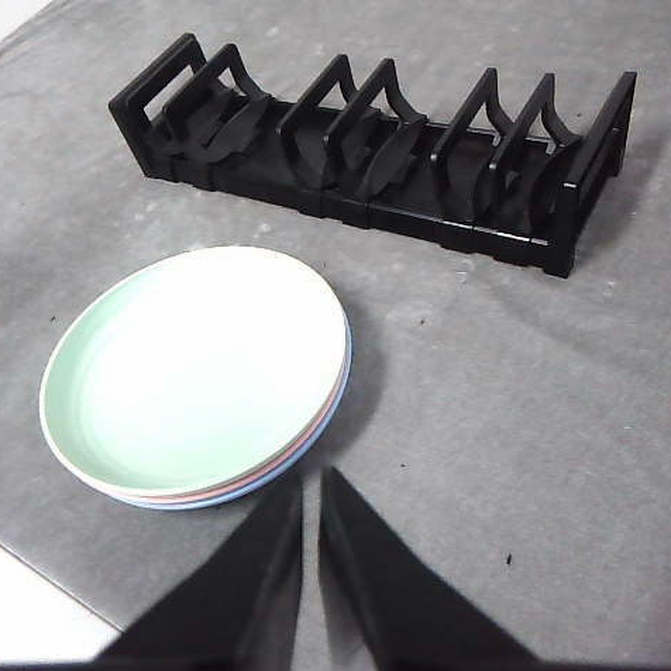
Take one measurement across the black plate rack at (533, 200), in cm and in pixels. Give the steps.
Actual size ≈ 41.0 cm
Edge pixels: (123, 133), (615, 175)
Apparent size = sqrt((615 - 123)^2 + (175 - 133)^2) = 494 px
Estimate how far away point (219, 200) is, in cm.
56.5
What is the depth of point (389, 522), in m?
0.353
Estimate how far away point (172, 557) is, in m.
0.371
